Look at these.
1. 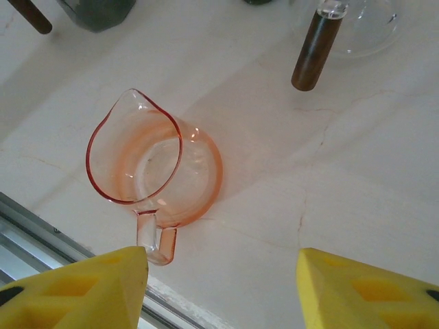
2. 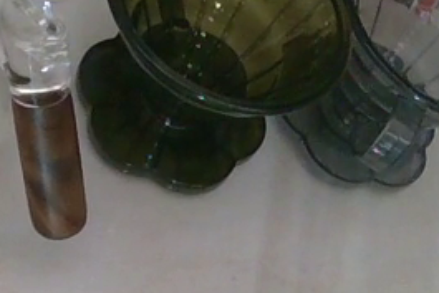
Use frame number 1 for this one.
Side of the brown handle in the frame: right.
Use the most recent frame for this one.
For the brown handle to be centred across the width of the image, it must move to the right.
